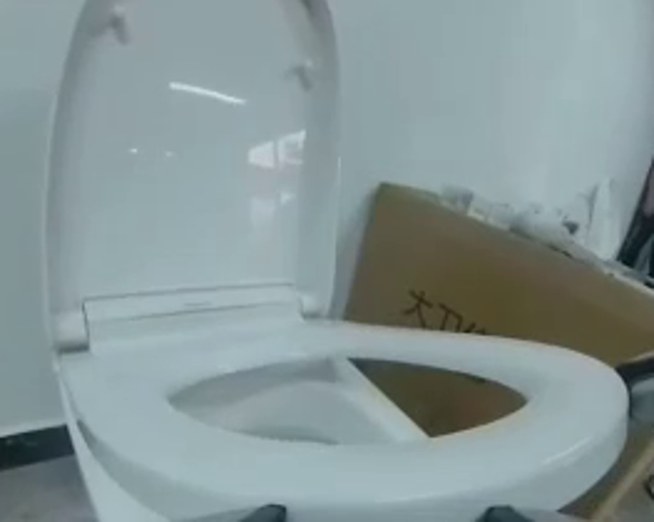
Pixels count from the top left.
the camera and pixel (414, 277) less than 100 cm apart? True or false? True
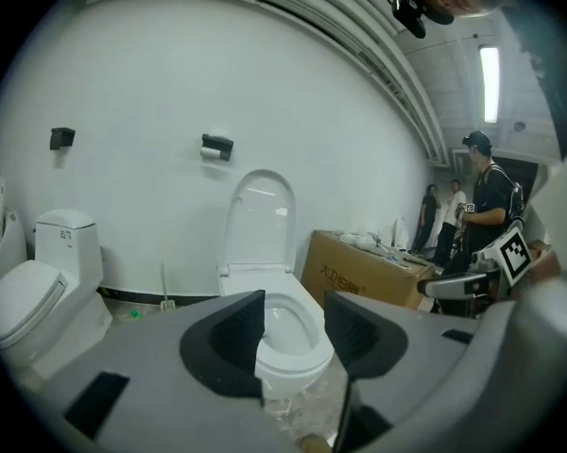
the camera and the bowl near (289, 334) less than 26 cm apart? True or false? False
